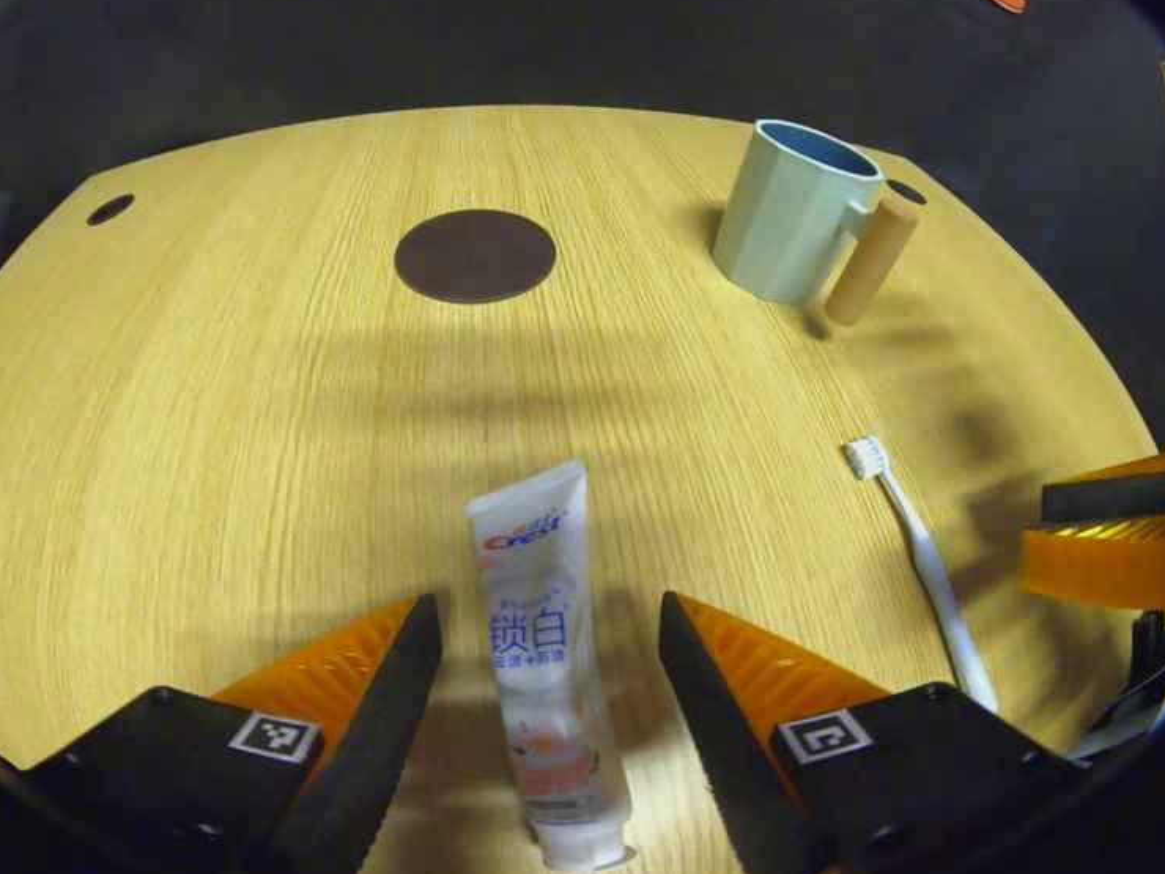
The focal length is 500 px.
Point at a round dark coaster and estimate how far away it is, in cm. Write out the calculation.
Location: (474, 255)
Opposite edges: (394, 257), (556, 257)
Apparent span = 556 − 394 = 162 px
Actual span ≈ 9.7 cm
Depth = focal length × actual span ÷ apparent span = 500 × 9.7 ÷ 162 = 29.9 cm
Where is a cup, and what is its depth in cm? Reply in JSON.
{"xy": [795, 210], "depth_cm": 23.3}
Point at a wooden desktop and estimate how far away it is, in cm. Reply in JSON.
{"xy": [205, 411], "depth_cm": 20.0}
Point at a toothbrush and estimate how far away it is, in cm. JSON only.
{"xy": [917, 561], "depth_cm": 17.6}
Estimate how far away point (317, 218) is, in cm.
30.4
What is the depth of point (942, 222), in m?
0.43
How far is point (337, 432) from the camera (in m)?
0.20
